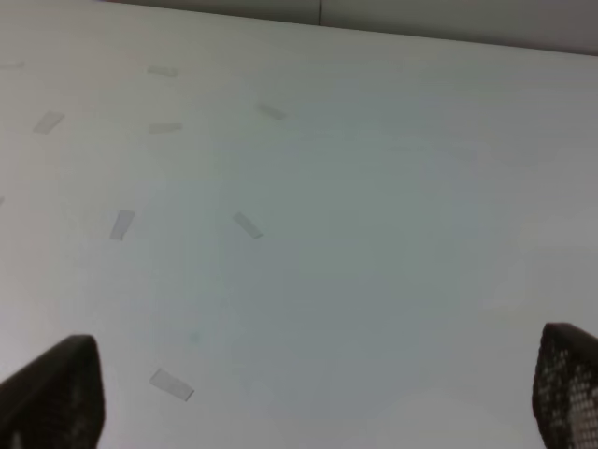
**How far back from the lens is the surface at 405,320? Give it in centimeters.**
Its depth is about 41.2 centimeters.

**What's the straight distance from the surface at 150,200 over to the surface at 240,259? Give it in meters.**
About 0.099 meters apart.

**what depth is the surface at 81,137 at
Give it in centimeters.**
I'd estimate 52.3 centimeters.

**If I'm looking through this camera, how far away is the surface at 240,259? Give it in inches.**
It's 17.4 inches away.

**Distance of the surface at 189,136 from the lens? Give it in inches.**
That's 20.8 inches.

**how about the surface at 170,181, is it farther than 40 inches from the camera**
No

